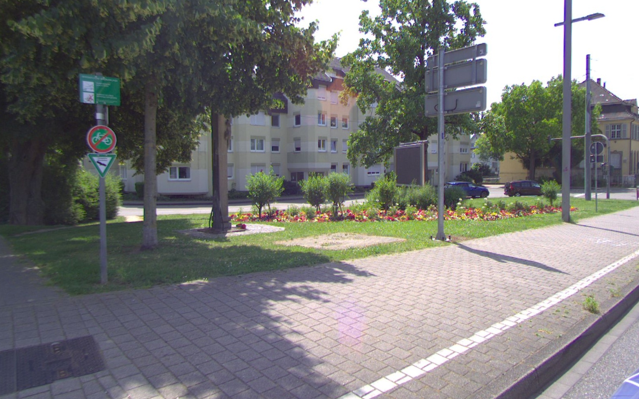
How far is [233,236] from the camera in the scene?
30.7 feet

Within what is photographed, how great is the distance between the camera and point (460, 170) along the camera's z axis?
57.6 metres

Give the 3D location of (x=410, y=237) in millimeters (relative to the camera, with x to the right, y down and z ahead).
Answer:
(1946, 772, 8756)

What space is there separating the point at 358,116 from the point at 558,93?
964 inches

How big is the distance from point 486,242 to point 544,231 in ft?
10.2

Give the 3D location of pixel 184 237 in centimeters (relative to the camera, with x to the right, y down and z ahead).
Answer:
(-307, 83, 919)

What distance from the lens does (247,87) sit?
7.88 meters

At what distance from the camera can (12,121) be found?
36.1 feet

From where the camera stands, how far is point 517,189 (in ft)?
132

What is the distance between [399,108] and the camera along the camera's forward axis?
75.3 ft

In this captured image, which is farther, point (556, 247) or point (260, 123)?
point (260, 123)

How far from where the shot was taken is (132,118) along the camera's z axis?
1201cm

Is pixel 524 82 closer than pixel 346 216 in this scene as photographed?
No

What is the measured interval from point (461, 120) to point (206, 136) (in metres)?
24.4

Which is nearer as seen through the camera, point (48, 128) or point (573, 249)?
point (573, 249)

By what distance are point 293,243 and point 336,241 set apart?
1005mm

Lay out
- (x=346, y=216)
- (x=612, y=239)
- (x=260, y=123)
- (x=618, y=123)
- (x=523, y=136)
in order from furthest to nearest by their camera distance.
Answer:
1. (x=618, y=123)
2. (x=523, y=136)
3. (x=260, y=123)
4. (x=346, y=216)
5. (x=612, y=239)

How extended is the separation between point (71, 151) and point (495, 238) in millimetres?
13619

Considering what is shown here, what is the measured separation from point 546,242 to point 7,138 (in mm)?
14039

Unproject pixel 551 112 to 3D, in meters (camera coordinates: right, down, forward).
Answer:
(28.02, -10.17, 49.04)

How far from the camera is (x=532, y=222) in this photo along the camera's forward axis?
12762mm

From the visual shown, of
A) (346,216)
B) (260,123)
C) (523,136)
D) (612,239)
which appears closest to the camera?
(612,239)

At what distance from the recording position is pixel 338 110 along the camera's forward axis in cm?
4686
